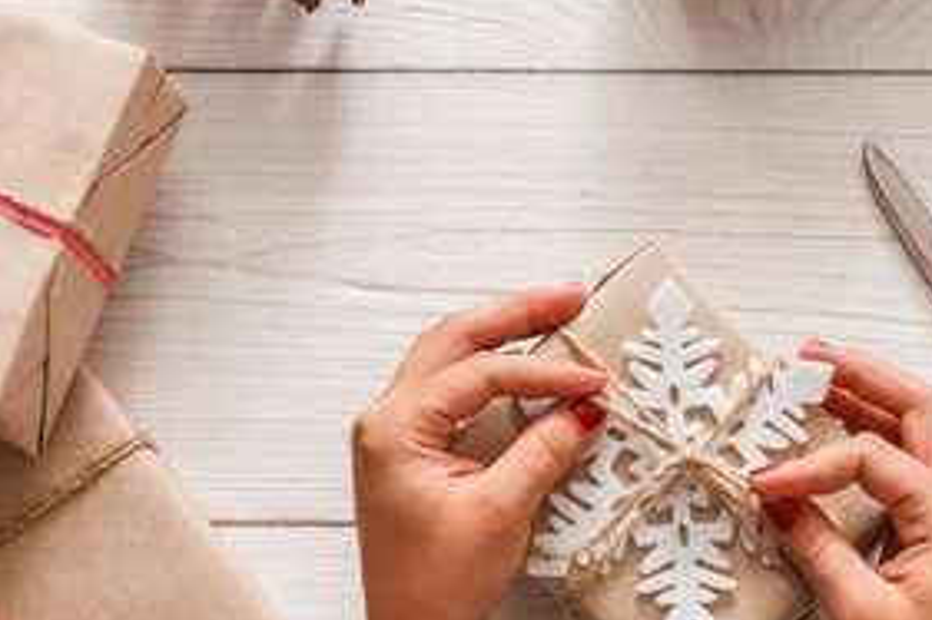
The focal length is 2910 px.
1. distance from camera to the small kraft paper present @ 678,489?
Approx. 987 mm
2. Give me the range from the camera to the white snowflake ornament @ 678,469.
Approx. 982 mm
